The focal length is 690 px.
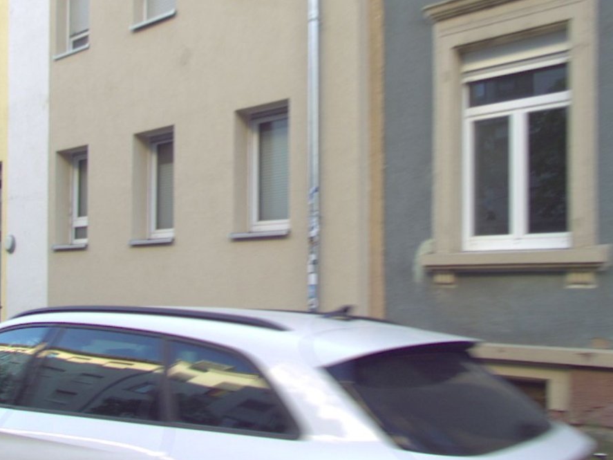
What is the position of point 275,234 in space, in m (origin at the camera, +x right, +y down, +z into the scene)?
(-0.35, 0.06, 7.47)

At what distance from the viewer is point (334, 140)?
23.0 feet

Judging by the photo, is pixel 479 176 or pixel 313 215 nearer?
pixel 479 176

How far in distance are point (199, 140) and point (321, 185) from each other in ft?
6.43

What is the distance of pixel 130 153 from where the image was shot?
894cm

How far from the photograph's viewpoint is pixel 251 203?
7.99m

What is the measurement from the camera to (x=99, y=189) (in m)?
9.30

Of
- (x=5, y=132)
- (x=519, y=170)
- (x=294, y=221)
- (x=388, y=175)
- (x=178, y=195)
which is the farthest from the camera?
(x=5, y=132)

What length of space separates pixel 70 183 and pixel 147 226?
192cm

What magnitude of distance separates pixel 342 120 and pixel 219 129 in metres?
1.68

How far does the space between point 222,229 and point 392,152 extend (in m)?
2.19

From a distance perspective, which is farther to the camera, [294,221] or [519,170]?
[294,221]

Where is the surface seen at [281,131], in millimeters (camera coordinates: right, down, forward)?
(-300, -1088, 7946)

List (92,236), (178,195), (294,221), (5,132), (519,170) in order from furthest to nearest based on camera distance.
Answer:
(5,132) → (92,236) → (178,195) → (294,221) → (519,170)

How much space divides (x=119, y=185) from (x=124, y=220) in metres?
0.47

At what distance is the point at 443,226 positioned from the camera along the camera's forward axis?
643 centimetres

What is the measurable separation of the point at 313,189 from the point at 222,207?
130 centimetres

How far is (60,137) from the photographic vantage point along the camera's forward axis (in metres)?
9.92

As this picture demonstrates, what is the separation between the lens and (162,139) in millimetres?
9005

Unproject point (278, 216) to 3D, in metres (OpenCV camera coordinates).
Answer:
(-0.34, -0.15, 7.93)

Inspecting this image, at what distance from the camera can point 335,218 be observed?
22.9 ft

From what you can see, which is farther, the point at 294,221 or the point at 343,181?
the point at 294,221

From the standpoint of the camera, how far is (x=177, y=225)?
8.92m
